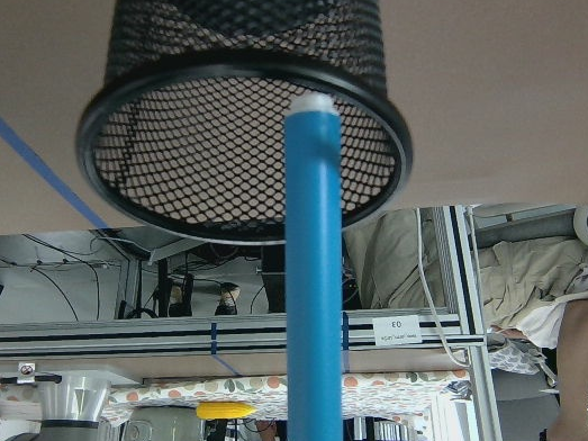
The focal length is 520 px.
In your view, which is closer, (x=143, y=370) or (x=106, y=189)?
(x=106, y=189)

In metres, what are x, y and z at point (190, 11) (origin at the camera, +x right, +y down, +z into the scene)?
(-0.026, -0.053, 0.132)

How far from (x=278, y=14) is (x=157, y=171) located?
0.067m

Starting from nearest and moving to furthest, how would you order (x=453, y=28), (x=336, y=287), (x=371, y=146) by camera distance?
(x=336, y=287) → (x=371, y=146) → (x=453, y=28)

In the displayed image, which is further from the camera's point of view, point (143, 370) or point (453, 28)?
point (143, 370)

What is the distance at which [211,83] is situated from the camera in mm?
191

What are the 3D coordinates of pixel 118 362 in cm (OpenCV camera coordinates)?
(-39.6, 32.1, 114.5)

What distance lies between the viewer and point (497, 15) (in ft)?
0.785

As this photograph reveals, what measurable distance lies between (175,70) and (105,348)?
3.642 ft

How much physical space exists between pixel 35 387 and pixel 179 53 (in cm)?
145.1

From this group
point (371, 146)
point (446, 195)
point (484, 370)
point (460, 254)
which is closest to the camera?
point (371, 146)

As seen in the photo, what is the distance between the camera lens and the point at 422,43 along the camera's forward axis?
25.3 centimetres

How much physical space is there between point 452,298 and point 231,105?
3.486ft

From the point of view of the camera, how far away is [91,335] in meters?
1.119

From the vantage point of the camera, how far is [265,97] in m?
0.201

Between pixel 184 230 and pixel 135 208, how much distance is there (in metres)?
0.022

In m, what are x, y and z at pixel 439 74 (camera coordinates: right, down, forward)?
(0.075, -0.075, 0.275)

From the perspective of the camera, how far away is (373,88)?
0.428ft

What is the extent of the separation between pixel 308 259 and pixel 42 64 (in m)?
0.205

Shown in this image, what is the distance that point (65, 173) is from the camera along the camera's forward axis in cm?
35.1

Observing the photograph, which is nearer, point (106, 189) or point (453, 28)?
point (106, 189)

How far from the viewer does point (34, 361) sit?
111.6 centimetres

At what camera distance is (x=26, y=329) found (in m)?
1.136
